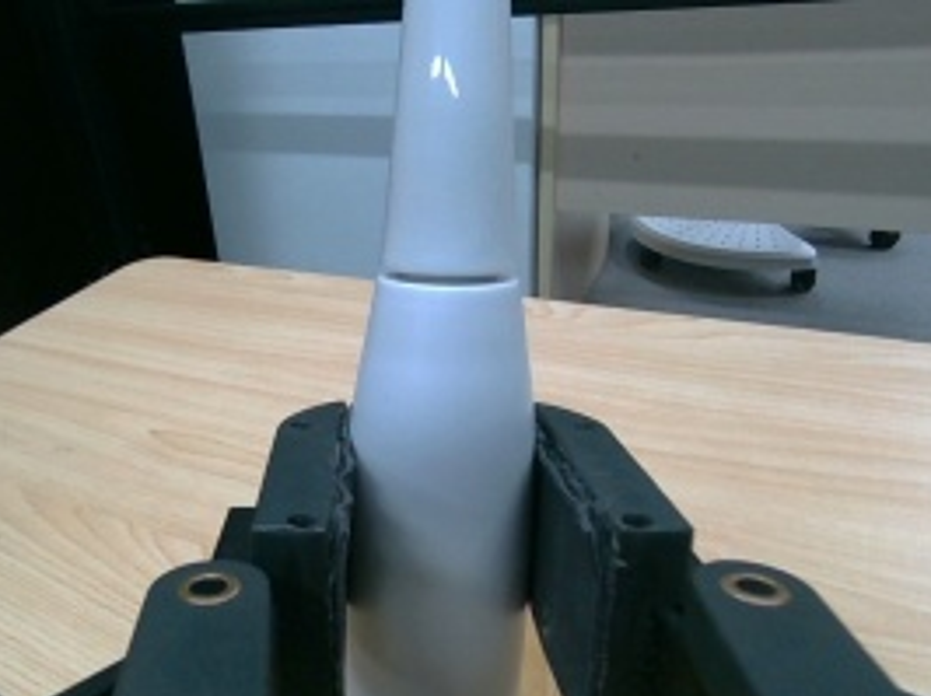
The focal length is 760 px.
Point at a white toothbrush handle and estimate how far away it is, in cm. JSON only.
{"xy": [442, 351], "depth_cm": 8.9}
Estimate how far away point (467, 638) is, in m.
0.096
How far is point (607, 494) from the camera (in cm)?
8.0
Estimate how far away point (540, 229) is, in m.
1.389
